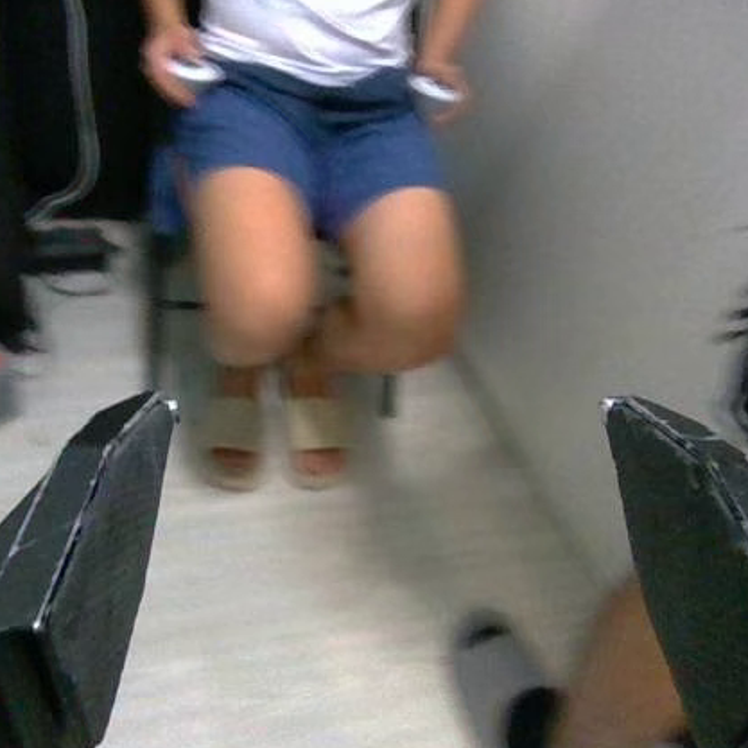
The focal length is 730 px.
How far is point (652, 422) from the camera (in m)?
0.100
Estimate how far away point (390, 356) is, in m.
0.873
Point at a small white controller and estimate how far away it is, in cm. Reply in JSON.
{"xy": [198, 74], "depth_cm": 91.0}
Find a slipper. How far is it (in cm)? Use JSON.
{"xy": [234, 427], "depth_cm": 109.7}
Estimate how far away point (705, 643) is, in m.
0.081
